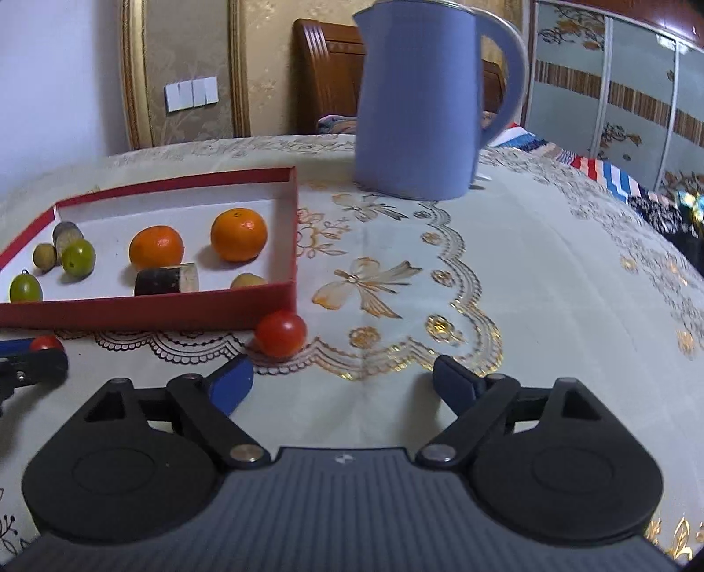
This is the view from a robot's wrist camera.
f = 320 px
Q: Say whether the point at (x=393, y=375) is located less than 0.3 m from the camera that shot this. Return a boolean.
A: true
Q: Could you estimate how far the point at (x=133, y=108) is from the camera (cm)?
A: around 73.0 cm
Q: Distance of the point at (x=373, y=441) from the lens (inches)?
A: around 5.2 in
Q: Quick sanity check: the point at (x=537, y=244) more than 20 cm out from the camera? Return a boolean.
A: true
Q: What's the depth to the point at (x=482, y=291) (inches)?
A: around 8.7 in
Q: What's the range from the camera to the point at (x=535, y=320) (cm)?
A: around 19.6 cm
